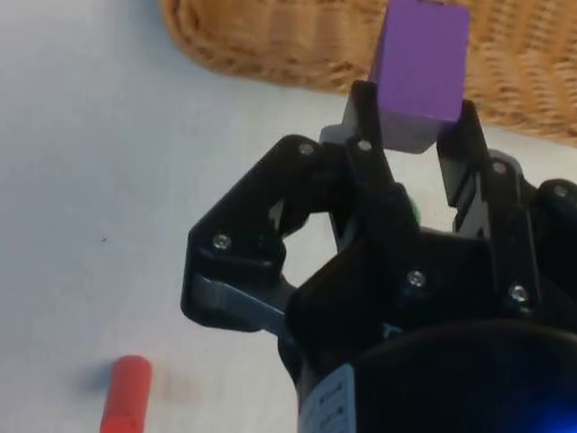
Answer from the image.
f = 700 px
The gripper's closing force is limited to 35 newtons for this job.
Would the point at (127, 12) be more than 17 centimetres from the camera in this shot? yes
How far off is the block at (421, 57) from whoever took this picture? 21.7 centimetres.
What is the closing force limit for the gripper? 35 newtons
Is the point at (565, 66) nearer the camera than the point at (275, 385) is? yes
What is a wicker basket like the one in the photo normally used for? Holding or carrying things
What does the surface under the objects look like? A plain, whitish flat surface
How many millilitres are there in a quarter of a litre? 250 millilitres
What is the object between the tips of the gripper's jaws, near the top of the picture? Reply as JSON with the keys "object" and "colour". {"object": "block", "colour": "purple"}
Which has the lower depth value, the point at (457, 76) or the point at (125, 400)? Pretty sure it's the point at (457, 76).
